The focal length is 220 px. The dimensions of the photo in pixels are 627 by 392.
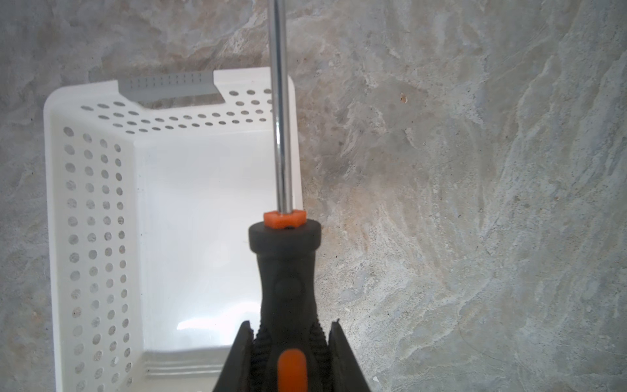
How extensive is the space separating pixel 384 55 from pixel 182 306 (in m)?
0.362

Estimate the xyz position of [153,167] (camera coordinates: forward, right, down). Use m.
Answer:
(0.263, -0.179, -0.042)

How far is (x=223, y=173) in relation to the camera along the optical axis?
0.260 m

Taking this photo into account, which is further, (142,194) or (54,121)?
(142,194)

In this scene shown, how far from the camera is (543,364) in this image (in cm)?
24.2

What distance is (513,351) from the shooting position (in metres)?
0.244

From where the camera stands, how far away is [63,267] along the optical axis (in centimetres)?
18.4

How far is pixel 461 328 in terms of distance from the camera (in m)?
0.247

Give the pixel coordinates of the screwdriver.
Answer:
(286, 268)

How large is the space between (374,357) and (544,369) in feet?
0.611

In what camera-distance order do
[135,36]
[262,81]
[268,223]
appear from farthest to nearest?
[135,36]
[262,81]
[268,223]

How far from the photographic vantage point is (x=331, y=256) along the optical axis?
10.02 inches

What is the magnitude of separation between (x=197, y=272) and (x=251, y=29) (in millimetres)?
278

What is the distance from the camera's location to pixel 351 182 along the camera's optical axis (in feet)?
0.836

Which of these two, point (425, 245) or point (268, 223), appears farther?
point (425, 245)

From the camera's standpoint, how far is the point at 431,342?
0.248 meters

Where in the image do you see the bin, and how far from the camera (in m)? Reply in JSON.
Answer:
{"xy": [91, 203], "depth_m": 0.212}

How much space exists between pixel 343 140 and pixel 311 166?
0.047 meters

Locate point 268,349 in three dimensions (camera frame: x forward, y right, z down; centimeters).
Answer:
(7.2, -1.2, 4.4)
